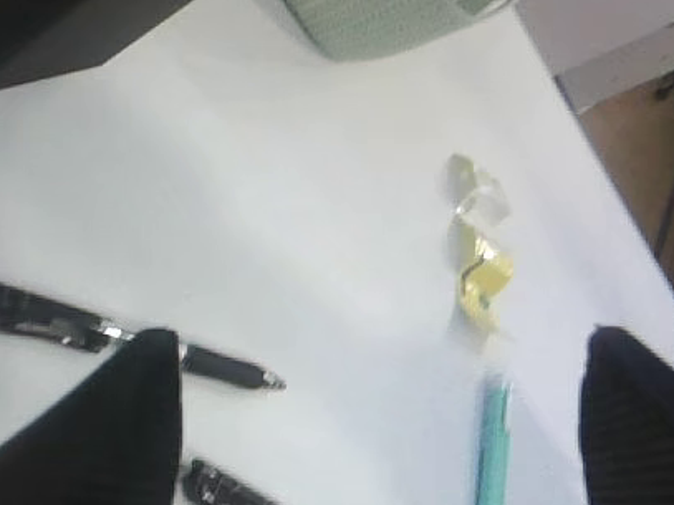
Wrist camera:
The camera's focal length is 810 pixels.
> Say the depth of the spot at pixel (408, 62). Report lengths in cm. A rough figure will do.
55 centimeters
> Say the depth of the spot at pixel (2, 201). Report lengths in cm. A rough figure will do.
30 centimeters
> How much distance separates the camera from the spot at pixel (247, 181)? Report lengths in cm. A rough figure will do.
40 centimeters
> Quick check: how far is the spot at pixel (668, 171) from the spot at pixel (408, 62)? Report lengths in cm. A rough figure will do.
303 centimeters
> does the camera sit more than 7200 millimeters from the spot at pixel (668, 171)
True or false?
false
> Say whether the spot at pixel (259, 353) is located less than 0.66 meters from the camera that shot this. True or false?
true
